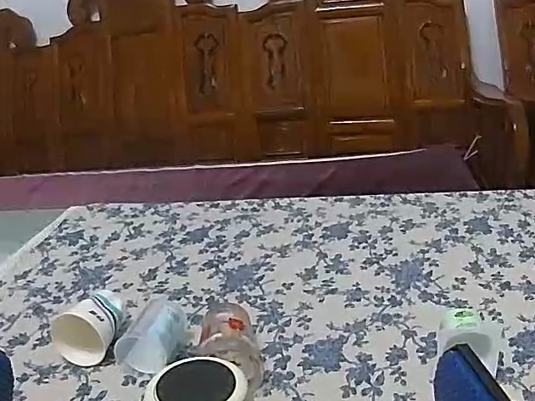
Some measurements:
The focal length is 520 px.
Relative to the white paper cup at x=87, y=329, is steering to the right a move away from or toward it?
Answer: away from
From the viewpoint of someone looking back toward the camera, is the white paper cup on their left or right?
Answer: right
